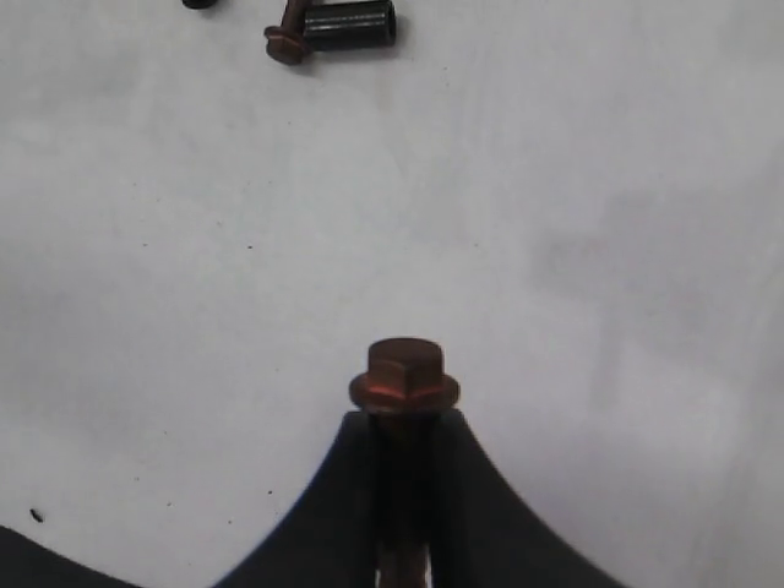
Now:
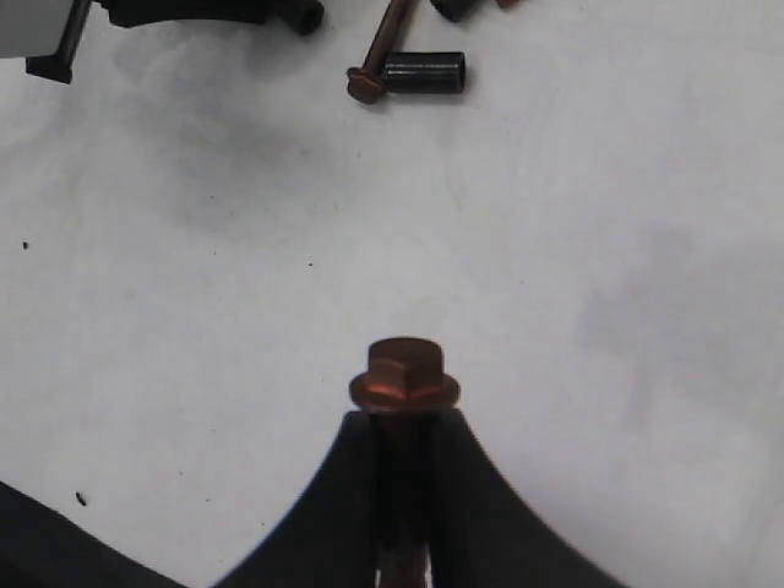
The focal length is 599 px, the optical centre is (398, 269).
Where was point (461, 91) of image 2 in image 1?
[393, 43]
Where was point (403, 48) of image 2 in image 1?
[323, 1]
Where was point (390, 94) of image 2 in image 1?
[315, 53]
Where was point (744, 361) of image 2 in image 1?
[711, 310]
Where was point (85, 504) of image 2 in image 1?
[41, 520]
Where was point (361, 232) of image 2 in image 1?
[301, 208]
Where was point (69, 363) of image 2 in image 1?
[3, 377]
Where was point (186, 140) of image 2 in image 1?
[97, 122]
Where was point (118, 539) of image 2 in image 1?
[81, 554]
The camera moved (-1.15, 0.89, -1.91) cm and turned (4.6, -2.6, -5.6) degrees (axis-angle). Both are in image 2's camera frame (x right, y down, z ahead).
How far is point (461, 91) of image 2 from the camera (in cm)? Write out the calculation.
Same point in image 1: (393, 43)
Lens distortion: small
Without the rotation = (393, 43) rotated by (-4.6, 2.6, 5.6) degrees = (439, 98)
Parallax in x = 439 - 461 = -22 px
Pixels from centre = 439 - 398 = 41 px
Depth = (focal length * move right - pixels from centre * move ahead) / parallax = (599 * (-1.15) - 41 * (-1.91)) / (-22) = (-688.85 - (-78.31)) / (-22) = -610.54 / (-22) = 27.8 cm
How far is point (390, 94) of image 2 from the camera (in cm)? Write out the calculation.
Same point in image 1: (315, 53)
Lens distortion: small
Without the rotation = (315, 53) rotated by (-4.6, 2.6, 5.6) degrees = (363, 101)
Parallax in x = 363 - 390 = -27 px
Pixels from centre = 363 - 398 = -35 px
Depth = (focal length * move right - pixels from centre * move ahead) / parallax = (599 * (-1.15) - (-35) * (-1.91)) / (-27) = (-688.85 - 66.85) / (-27) = -755.7 / (-27) = 28.0 cm
